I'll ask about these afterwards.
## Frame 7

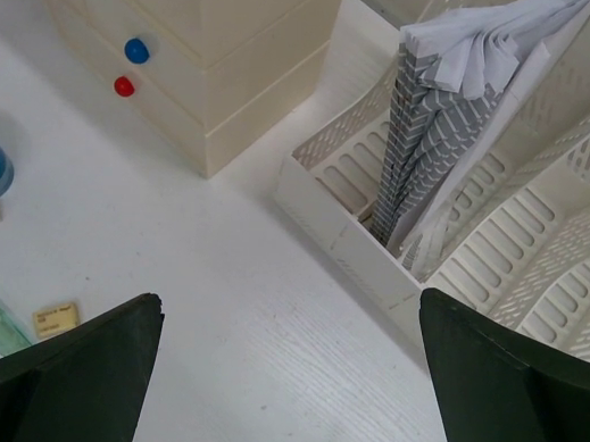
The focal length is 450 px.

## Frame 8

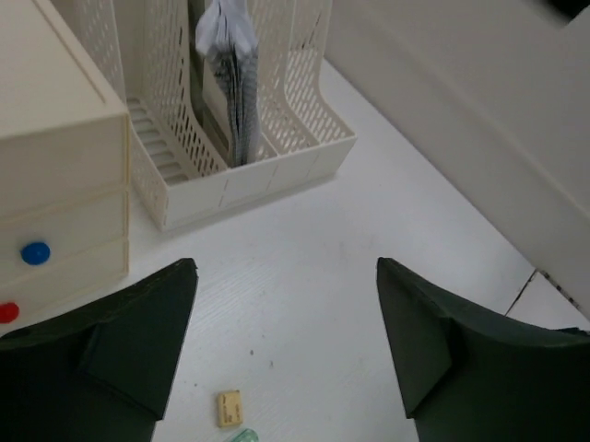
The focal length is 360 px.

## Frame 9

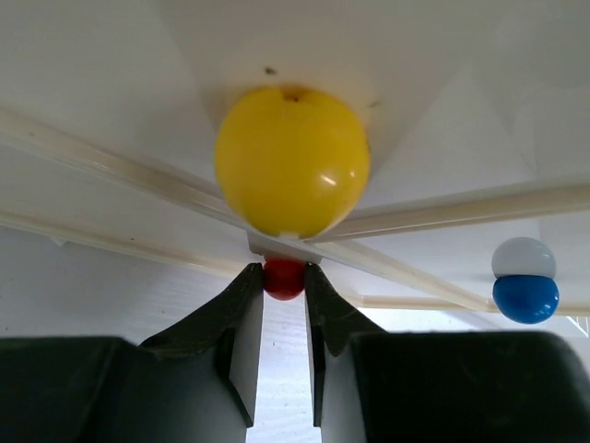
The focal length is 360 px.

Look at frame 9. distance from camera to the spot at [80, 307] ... 5.1in.
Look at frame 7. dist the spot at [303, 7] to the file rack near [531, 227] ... 13.6in.
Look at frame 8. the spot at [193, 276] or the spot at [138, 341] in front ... The spot at [138, 341].
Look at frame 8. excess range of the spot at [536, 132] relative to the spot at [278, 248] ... 4.3in.
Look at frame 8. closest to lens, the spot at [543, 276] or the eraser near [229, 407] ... The eraser near [229, 407].
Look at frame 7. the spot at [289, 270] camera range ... 17.3in.
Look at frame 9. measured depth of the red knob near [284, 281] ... 5.7in.
